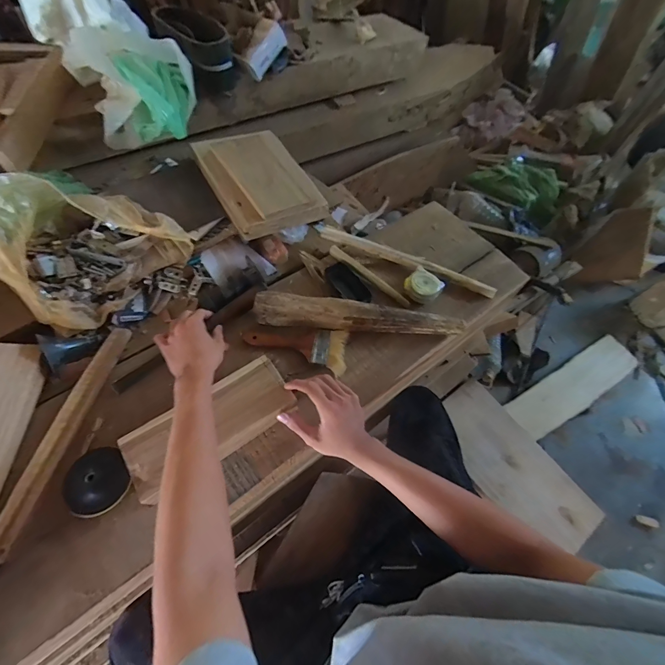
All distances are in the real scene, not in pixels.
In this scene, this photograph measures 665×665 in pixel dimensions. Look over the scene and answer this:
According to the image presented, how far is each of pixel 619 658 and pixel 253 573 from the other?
872 millimetres

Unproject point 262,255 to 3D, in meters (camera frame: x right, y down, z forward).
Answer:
(-0.149, -0.164, 0.701)

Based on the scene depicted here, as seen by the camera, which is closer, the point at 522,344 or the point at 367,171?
the point at 367,171

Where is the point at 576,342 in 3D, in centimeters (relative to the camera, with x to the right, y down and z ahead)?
(107.8, 4.5, 145.7)

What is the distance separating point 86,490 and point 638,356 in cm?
188.9

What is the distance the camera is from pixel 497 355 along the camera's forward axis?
3.946 feet

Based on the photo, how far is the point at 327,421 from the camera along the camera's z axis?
0.488 metres

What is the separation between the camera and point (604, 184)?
1.847m

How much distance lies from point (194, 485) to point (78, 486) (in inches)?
8.81

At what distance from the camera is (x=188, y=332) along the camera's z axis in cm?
51.0

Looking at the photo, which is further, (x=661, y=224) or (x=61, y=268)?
(x=661, y=224)

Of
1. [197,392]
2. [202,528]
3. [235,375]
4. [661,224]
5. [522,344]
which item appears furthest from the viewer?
[661,224]

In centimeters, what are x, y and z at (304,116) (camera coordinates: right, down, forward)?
(-9.1, -70.9, 108.5)

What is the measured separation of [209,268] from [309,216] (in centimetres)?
22.4

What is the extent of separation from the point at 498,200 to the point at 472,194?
210mm

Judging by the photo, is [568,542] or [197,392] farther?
[568,542]

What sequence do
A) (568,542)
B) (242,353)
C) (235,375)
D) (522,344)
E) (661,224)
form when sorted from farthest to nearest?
(661,224) > (522,344) > (568,542) > (242,353) > (235,375)

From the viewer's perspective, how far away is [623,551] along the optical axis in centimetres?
102.5

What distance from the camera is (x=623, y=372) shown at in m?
1.359

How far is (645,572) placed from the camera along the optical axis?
1.010 m

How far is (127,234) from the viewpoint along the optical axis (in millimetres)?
613

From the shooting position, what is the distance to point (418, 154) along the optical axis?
1.342 metres

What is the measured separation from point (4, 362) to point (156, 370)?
0.203 meters
